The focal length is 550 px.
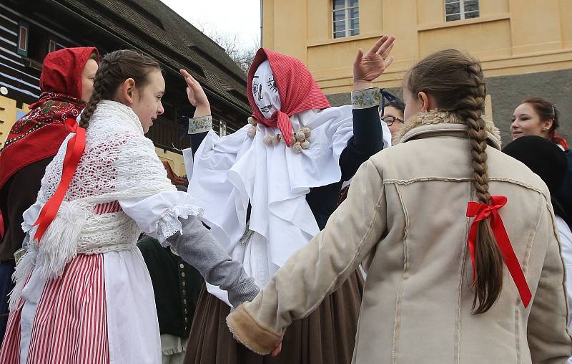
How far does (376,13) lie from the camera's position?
11.8 metres

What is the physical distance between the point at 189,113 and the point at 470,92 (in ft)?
47.0

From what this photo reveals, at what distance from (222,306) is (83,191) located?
780 millimetres

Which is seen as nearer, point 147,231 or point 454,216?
point 454,216

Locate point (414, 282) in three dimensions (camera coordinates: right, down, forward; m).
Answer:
(0.36, 0.28, 1.56)

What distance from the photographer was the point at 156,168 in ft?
6.68

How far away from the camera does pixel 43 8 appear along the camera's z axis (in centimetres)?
1018

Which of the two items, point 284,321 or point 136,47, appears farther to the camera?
point 136,47

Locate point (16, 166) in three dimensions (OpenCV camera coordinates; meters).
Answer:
(-1.29, -0.07, 2.63)

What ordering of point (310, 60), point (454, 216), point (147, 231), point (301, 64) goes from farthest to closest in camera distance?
1. point (310, 60)
2. point (301, 64)
3. point (147, 231)
4. point (454, 216)

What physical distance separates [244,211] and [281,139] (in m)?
0.40

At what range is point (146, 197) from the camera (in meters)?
1.95

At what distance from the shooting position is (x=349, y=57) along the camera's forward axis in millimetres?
11742

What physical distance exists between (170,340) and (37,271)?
182 cm

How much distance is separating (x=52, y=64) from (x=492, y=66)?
9.55 meters

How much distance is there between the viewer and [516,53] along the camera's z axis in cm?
1055

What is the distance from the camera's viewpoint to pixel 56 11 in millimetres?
10359

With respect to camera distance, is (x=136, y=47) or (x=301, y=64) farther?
(x=136, y=47)

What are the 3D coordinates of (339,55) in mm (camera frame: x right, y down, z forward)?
(1164, -2721, 11859)

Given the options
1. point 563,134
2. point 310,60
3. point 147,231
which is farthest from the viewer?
point 310,60

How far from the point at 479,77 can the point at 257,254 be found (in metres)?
1.20

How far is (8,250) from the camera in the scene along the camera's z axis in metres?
2.70

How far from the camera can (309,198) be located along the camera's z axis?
101 inches
